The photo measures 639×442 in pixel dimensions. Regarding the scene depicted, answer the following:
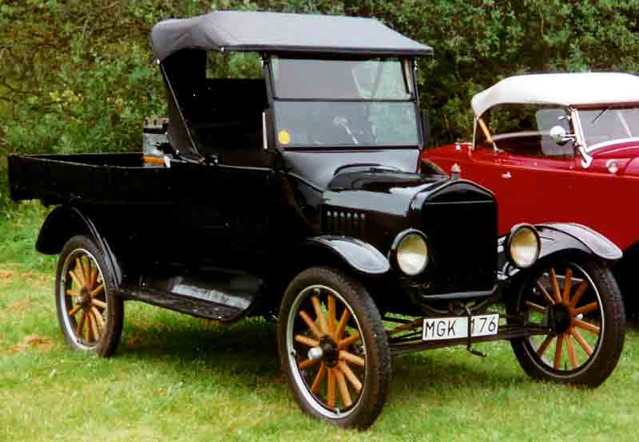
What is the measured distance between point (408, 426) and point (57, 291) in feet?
10.2

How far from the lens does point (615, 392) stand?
5992 mm

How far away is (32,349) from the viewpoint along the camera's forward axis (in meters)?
7.10

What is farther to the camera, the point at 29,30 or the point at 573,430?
the point at 29,30

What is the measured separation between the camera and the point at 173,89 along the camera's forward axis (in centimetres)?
695

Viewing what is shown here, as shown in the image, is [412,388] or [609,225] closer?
[412,388]

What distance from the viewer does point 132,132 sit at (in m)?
12.4

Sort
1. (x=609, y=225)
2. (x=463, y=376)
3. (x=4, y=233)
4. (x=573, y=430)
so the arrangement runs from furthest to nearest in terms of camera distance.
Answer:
(x=4, y=233), (x=609, y=225), (x=463, y=376), (x=573, y=430)

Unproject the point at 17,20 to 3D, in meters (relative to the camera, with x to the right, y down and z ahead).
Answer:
(-3.77, -2.51, 13.07)

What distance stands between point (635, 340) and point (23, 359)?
4.22 m

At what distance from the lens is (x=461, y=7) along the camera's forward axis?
1187 centimetres

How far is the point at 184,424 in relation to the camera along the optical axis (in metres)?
5.42

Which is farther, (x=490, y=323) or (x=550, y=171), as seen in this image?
(x=550, y=171)

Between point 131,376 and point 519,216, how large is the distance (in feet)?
11.6

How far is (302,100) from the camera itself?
625cm

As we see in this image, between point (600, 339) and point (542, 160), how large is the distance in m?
2.66

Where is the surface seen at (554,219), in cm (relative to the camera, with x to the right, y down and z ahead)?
(182, -2, 809)

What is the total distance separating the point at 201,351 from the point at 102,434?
1.82 m

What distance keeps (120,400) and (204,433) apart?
2.57 feet

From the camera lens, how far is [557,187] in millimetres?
8023

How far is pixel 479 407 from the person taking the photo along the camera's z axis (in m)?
5.70

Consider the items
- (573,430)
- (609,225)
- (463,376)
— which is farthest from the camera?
(609,225)

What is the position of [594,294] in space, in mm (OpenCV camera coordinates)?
(1603, 431, 6086)
